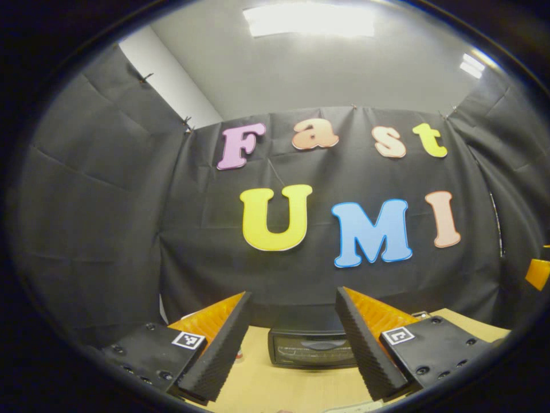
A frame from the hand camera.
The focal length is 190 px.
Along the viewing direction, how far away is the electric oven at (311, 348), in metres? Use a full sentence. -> The electric oven at (311, 348) is at a depth of 0.332m.
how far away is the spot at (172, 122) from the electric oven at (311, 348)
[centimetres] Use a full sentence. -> The estimated distance from the spot at (172, 122) to the electric oven at (311, 348) is 158.4cm.
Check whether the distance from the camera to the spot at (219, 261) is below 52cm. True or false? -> false
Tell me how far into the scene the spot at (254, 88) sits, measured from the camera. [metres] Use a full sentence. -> The depth of the spot at (254, 88) is 2.075m.
